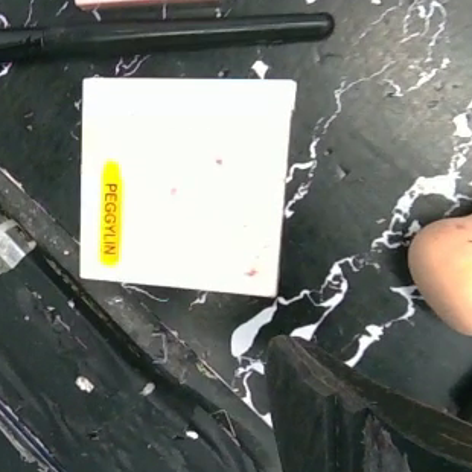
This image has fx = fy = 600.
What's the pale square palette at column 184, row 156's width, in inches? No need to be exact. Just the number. 3
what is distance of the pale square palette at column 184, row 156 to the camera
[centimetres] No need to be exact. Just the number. 21
